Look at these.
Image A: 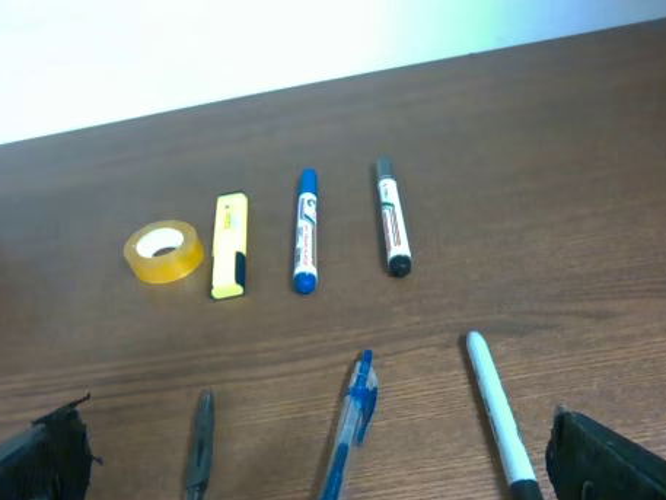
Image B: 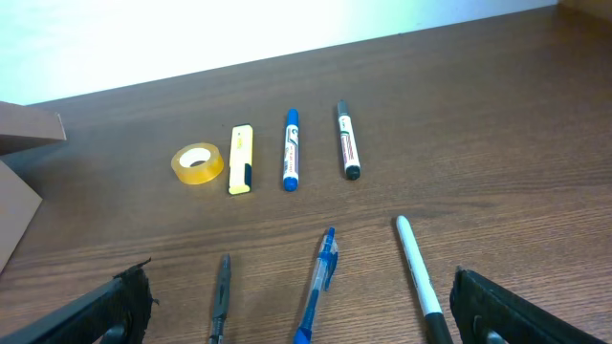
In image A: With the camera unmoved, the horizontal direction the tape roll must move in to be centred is right.
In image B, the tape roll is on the left.
